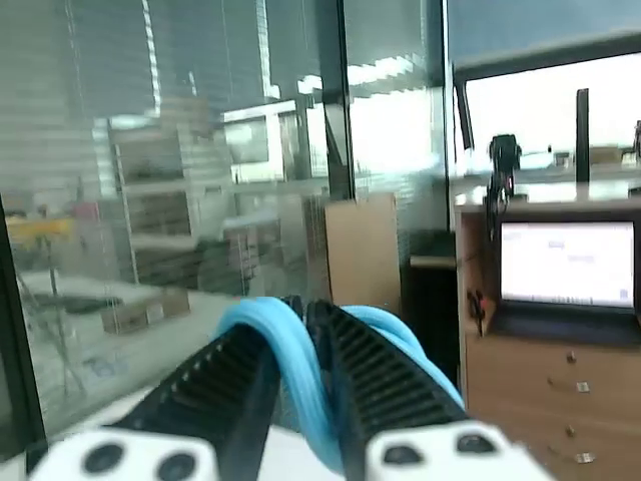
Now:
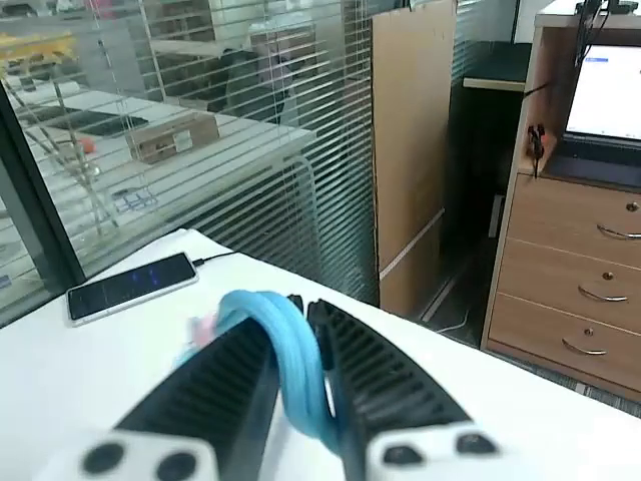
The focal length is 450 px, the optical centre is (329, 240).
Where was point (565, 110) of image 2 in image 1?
[496, 279]
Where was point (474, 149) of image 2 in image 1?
[430, 321]
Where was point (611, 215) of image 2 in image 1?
[556, 368]
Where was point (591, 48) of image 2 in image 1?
[504, 226]
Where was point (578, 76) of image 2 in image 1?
[500, 250]
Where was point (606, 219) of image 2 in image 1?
[553, 372]
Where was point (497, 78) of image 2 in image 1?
[437, 258]
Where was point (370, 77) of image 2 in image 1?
[326, 258]
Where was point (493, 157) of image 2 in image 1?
[448, 328]
